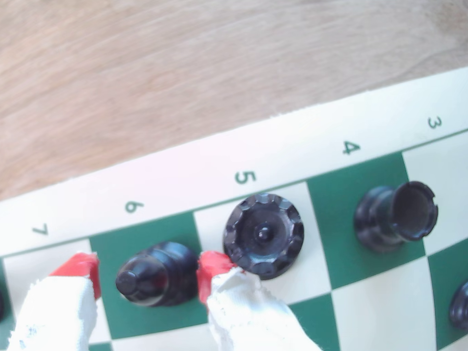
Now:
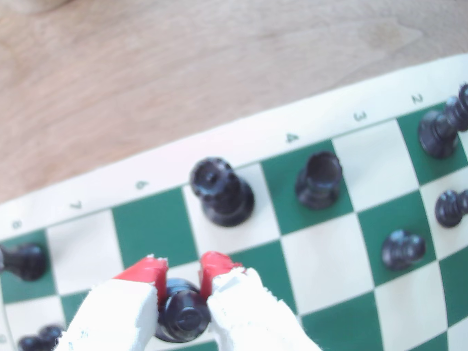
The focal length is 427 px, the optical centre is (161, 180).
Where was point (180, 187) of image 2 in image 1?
[191, 214]
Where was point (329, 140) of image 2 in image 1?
[400, 153]
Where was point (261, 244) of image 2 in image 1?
[307, 300]
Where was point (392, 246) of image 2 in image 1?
[466, 302]
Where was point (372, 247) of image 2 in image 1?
[441, 299]
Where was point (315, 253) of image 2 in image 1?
[372, 310]
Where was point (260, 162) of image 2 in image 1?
[307, 181]
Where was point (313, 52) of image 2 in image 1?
[374, 28]
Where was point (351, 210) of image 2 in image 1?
[422, 253]
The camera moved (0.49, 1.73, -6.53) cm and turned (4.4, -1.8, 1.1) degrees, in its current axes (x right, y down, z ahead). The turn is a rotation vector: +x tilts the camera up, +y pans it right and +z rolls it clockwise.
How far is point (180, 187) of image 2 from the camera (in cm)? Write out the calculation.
Same point in image 1: (191, 214)
Lens distortion: small
Corrected for the turn = (191, 214) rotated by (-4.4, 1.8, -1.1) degrees = (206, 247)
Parallax in y = 247 - 187 = 60 px
Pixels from centre = 247 - 180 = 67 px
Depth = (focal length · move down - pixels from centre · move ahead) / parallax = (427 · 1.73 - 67 · (-6.53)) / 60 = (738.71 - (-437.51)) / 60 = 1176.22 / 60 = 19.6 cm
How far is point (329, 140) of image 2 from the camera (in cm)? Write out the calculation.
Same point in image 1: (400, 153)
Lens distortion: too large to triangulate
Depth ≈ 18.5 cm
